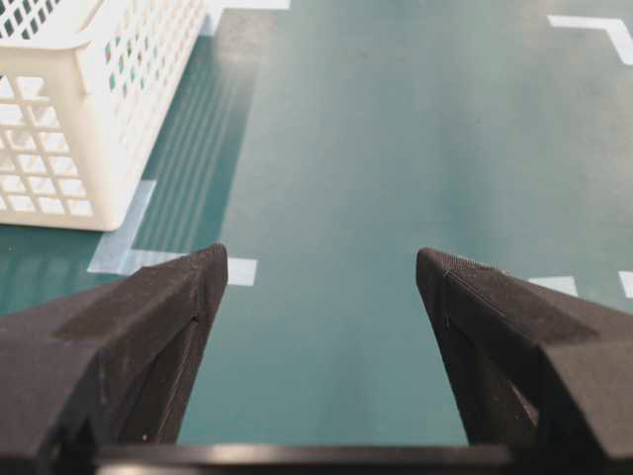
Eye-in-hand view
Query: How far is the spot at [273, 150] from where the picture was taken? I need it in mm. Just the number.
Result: 407
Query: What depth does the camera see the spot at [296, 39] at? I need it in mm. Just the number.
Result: 504
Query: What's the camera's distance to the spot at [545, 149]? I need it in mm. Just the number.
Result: 416
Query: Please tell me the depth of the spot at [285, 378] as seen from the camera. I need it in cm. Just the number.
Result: 29.3
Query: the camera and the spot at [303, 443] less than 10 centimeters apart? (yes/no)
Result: No.
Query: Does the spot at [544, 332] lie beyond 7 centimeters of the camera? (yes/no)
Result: Yes.
